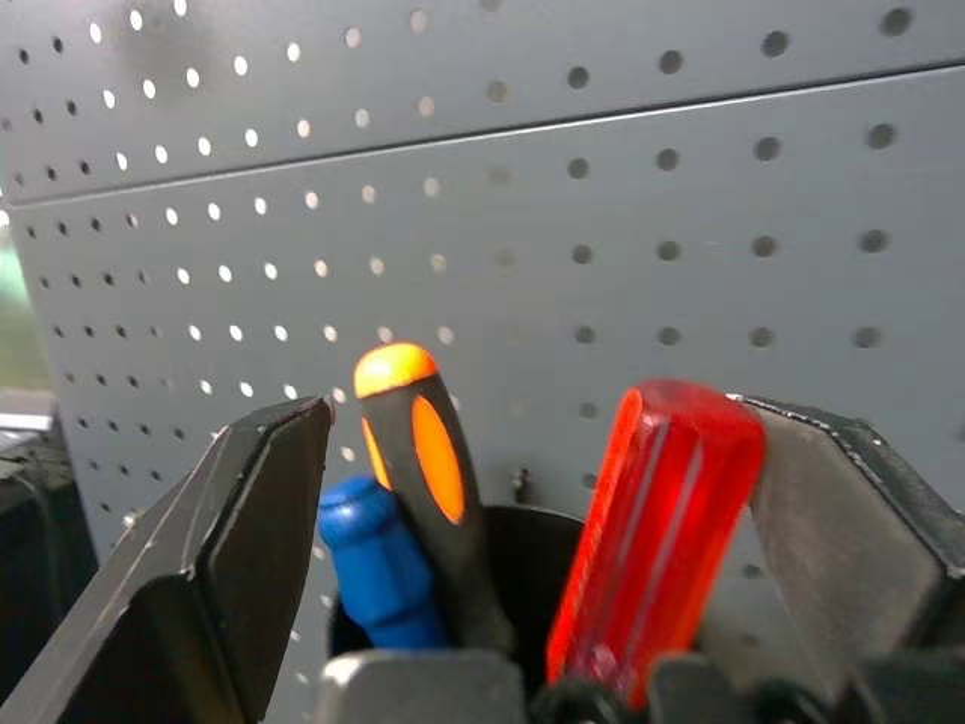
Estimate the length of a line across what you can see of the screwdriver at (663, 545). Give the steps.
Real size ≈ 2.2 cm
Opposite edges: (585, 522), (721, 563)
Size in the image = sqrt((721 - 585)^2 + (563 - 522)^2) = 142 px
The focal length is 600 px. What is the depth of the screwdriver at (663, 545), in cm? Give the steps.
Distance = focal length * real size / size in the image = 600 * 2.2 / 142 = 9.3 cm
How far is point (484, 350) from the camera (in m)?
0.195
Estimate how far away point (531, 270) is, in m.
0.181
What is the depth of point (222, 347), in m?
0.247
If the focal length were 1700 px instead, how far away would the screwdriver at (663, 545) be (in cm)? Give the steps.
Distance = focal length * real size / size in the image = 1700 * 2.2 / 142 = 26.3 cm
